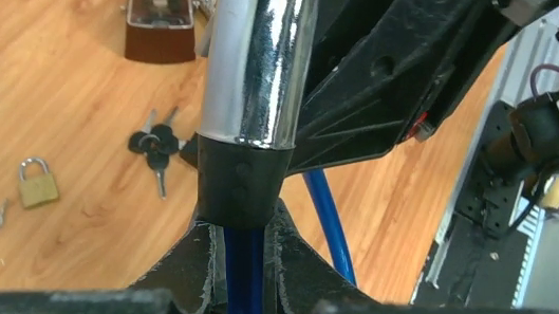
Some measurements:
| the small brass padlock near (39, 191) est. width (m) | 0.038 |
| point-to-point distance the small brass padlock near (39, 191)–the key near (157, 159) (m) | 0.134 |
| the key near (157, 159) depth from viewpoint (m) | 0.543 |
